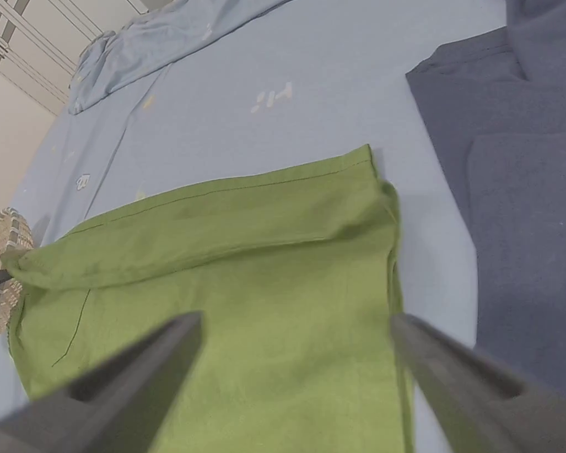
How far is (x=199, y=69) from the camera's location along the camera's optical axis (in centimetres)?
40.8

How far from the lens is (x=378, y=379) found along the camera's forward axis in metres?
0.14

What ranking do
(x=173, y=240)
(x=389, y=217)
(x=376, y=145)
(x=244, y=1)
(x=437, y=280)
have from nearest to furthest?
(x=437, y=280) → (x=389, y=217) → (x=376, y=145) → (x=173, y=240) → (x=244, y=1)

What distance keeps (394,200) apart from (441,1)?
23.9 cm

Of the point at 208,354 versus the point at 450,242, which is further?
the point at 208,354

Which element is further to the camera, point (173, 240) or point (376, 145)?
point (173, 240)

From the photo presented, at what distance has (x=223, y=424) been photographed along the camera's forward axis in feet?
0.54

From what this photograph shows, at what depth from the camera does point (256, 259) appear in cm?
20.4

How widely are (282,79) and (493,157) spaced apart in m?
0.23

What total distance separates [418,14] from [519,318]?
0.29m

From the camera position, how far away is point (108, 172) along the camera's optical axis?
41.6 cm

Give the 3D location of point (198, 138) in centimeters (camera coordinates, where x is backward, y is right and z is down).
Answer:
(-31.7, -10.0, -10.1)

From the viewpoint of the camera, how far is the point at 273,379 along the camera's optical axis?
0.17m

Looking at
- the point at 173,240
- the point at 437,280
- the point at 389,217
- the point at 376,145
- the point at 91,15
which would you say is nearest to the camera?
the point at 437,280

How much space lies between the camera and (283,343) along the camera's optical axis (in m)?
0.17

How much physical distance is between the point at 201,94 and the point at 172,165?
0.394ft

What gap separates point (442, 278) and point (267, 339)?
11.1 centimetres

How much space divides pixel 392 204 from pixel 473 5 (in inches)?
9.16

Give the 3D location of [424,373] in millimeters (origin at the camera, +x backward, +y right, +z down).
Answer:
(-76, 41, 45)

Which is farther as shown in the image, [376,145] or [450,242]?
[376,145]

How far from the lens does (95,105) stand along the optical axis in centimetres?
68.2

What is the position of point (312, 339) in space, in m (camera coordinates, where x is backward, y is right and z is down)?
(-0.166, 0.017, 0.067)

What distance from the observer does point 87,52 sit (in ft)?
2.70
